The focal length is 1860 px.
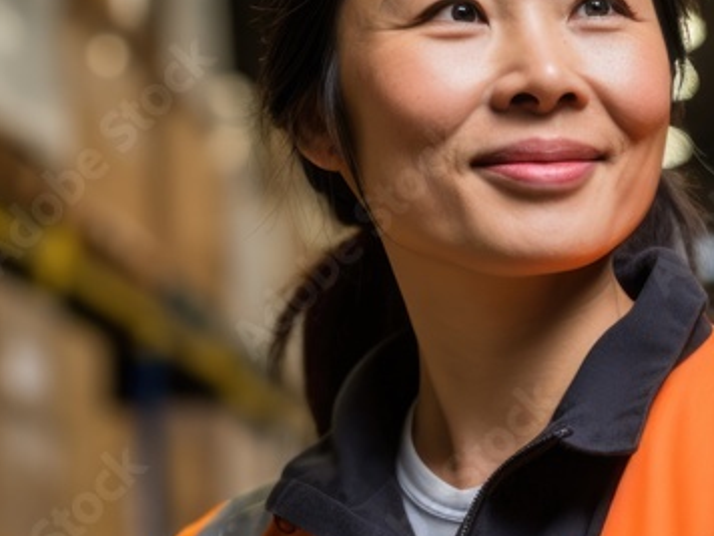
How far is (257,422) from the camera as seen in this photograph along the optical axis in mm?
8233

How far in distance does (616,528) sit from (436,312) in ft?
1.00

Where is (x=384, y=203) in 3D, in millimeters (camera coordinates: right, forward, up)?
(26, 1759, 60)

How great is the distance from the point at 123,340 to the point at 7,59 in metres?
2.09

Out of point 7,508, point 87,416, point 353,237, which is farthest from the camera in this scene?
point 87,416

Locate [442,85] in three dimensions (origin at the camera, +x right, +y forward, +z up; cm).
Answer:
(8, 169, 17)

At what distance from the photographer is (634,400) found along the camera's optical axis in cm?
168

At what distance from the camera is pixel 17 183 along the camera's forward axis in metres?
4.71

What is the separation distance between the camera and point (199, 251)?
677 centimetres

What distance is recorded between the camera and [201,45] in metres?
6.78

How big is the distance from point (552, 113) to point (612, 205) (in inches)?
4.0

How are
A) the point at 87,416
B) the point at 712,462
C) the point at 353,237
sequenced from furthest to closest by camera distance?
the point at 87,416, the point at 353,237, the point at 712,462

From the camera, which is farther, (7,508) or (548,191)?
(7,508)

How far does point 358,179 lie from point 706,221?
438 mm

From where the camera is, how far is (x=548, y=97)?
1.66 meters

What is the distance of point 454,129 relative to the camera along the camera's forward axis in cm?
169

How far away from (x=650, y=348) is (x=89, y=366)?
376cm

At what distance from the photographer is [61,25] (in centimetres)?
531

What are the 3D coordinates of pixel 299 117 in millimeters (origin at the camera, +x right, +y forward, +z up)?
(-60, 1994, 160)

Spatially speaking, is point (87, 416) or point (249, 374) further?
point (249, 374)

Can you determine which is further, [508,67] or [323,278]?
[323,278]

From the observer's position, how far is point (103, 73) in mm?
5590

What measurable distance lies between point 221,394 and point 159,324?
1.26 metres
